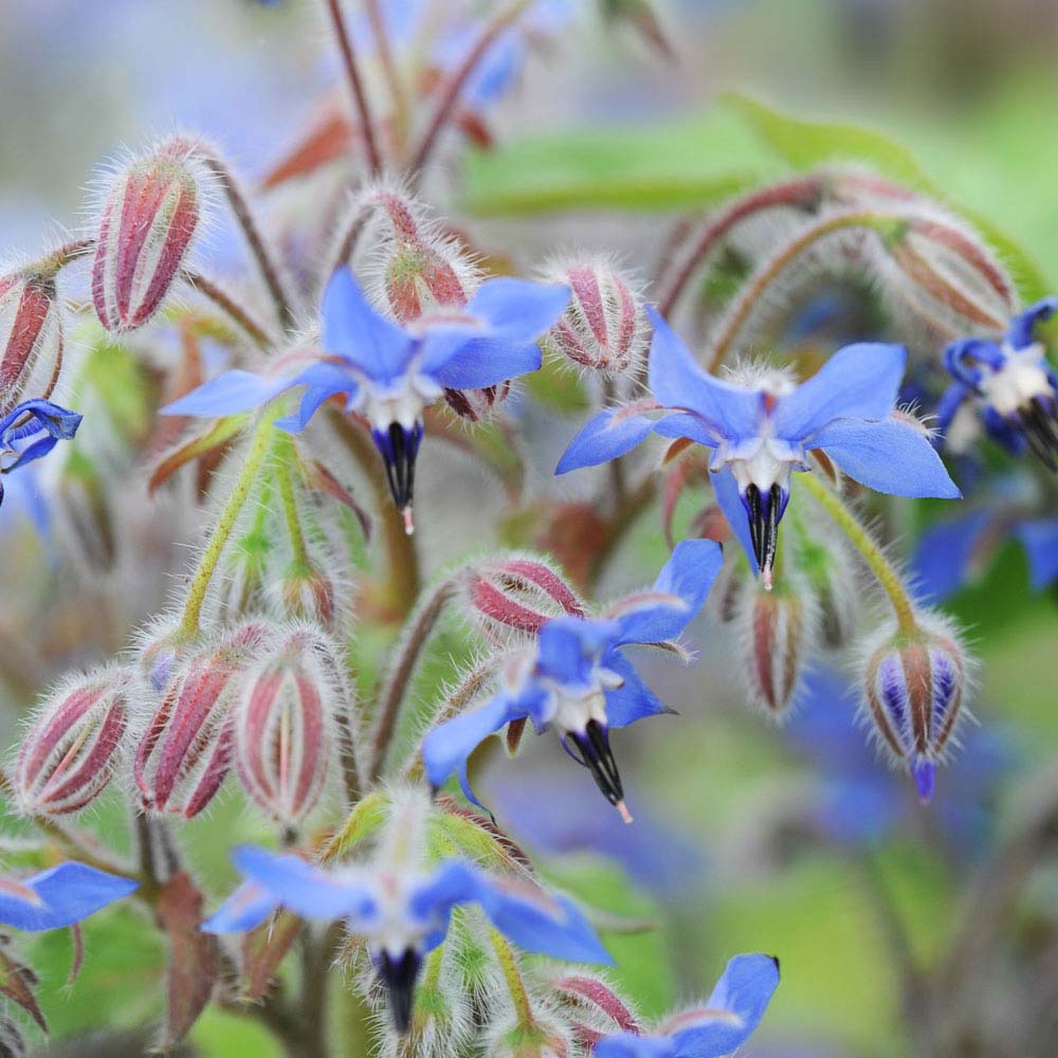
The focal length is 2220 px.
The depth of the blue petal seen at (887, 457) is 15.3 cm.
The pink striped bud seen at (195, 726) has a depth from the camera of 14.3 cm.
The real-world distance between the blue flower seen at (405, 913) and the pink striped bud seen at (195, 726) is approximately 2.3 cm.
The camera depth at the blue flower seen at (405, 913) is 12.8 cm.
